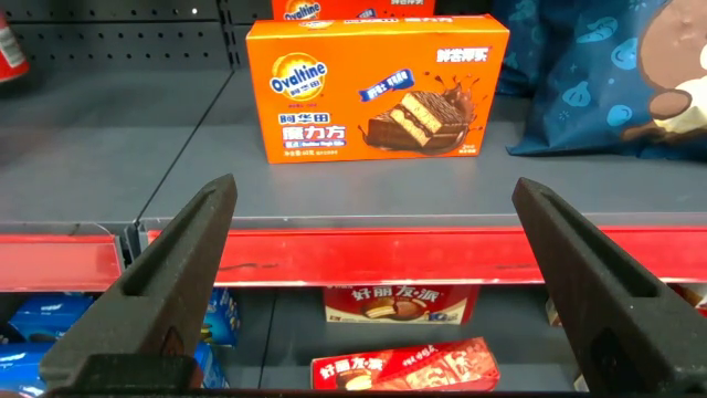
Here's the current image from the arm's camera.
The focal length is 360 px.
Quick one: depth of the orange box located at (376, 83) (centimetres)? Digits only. 26.5
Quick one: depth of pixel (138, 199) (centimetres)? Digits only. 27.0
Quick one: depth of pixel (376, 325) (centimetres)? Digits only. 64.6
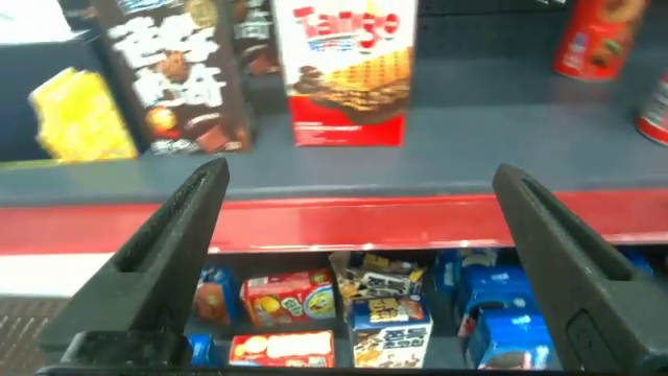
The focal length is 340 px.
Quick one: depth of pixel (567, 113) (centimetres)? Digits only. 34.9
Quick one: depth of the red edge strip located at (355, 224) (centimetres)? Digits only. 26.8
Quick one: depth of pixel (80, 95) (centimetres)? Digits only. 27.7
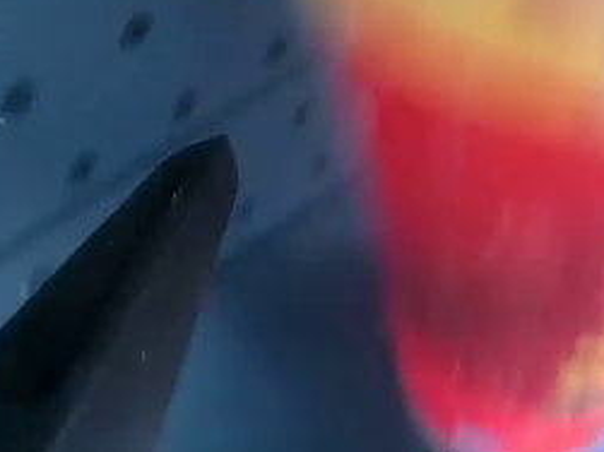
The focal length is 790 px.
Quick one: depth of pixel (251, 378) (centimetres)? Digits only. 22.2
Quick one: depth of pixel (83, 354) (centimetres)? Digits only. 8.8
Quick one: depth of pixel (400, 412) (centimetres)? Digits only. 20.9
